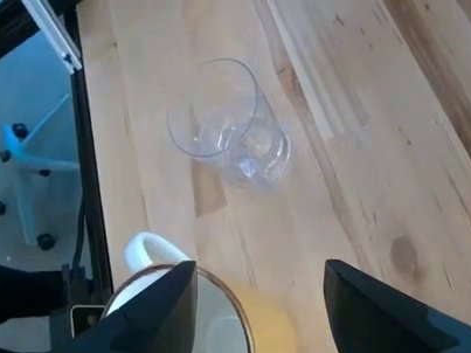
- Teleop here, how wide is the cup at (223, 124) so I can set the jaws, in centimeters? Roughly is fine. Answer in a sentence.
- Side to side, the width of the cup at (223, 124) is about 8cm.
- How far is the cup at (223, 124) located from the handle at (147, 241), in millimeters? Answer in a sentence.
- The direct distance between the cup at (223, 124) and the handle at (147, 241) works out to 158mm.
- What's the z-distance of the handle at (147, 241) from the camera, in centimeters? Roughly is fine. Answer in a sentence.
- The distance from the camera to the handle at (147, 241) is 24cm.
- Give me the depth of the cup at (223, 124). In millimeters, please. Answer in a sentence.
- From where the picture was taken, the cup at (223, 124) is about 352mm away.
